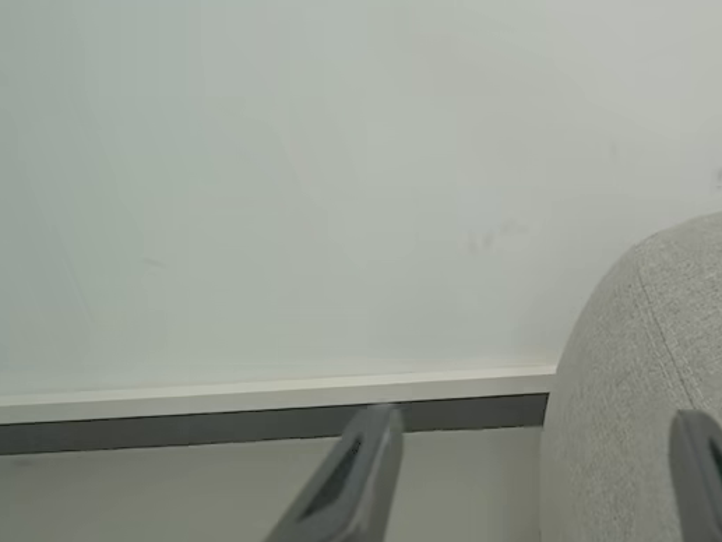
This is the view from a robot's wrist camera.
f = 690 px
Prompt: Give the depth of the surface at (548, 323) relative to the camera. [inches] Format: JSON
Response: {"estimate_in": 24.4}

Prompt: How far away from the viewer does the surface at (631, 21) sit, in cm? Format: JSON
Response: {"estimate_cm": 49.5}

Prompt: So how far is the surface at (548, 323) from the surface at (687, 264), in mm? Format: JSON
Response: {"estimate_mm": 350}

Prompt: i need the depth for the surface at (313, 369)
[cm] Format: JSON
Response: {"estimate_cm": 68.0}

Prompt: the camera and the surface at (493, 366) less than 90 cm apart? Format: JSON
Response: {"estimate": true}

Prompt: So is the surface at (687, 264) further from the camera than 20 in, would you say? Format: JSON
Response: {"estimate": false}

